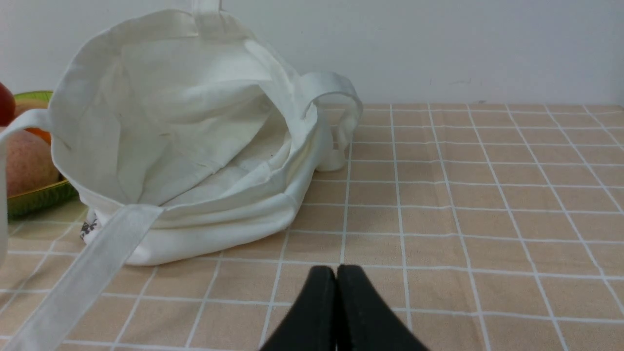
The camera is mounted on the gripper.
How far does the camera sit from the spot at (597, 176)? Roughly is fine.

43cm

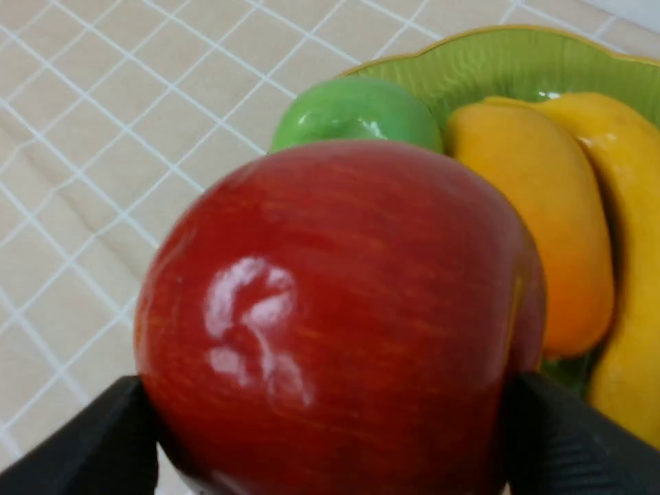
How far does the camera sit from the spot at (480, 306)? Roughly is fine.

10cm

